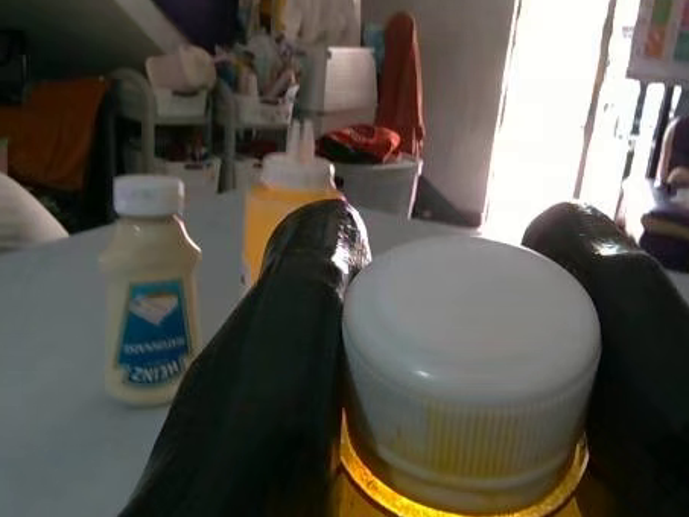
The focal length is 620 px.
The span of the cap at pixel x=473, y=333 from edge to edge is 1.0 in.
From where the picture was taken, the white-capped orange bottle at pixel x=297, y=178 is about 13.0 in away.
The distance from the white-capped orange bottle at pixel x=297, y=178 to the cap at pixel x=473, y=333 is 10.8 in.
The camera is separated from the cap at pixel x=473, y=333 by 2.5 in.
